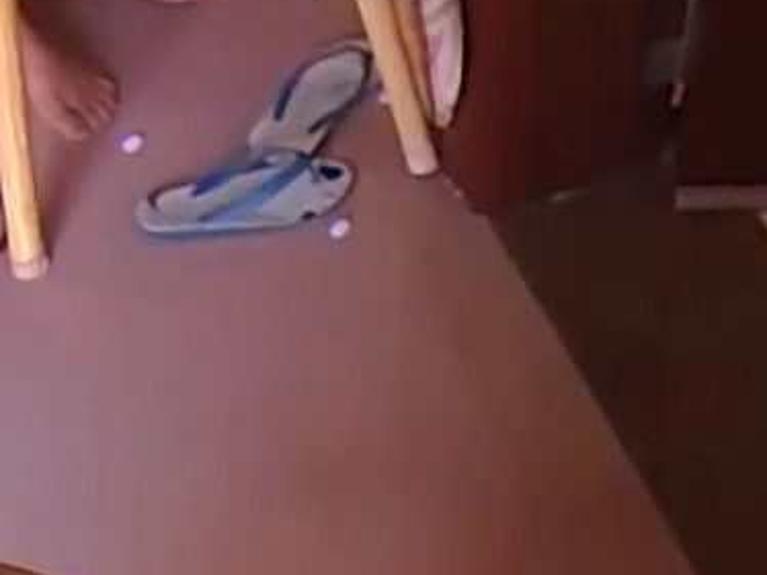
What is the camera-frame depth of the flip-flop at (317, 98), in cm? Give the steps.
Opposite edges: (357, 40), (264, 154)
Real size across the line of sight ~ 17.8 cm
Size in pixels = sqrt((357 - 264)**2 + (154 - 40)**2) = 147 px
Focal length ~ 1390 px
Depth = focal length * real size / size in pixels = 1390 * 17.8 / 147 = 168.3 cm
